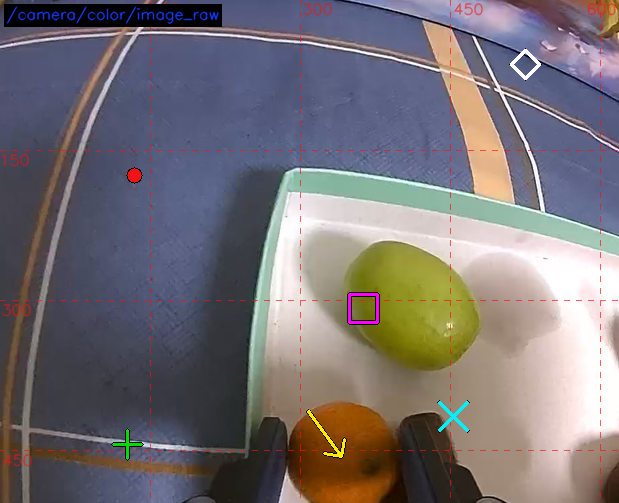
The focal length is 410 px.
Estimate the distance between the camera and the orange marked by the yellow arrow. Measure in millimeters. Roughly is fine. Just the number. 100
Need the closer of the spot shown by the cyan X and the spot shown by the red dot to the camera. spot shown by the cyan X
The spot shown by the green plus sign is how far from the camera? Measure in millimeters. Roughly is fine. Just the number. 124
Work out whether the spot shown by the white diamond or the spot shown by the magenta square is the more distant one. spot shown by the white diamond
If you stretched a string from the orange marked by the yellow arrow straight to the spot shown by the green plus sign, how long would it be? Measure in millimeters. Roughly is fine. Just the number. 79
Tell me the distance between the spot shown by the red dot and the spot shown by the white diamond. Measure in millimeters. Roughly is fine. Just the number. 301
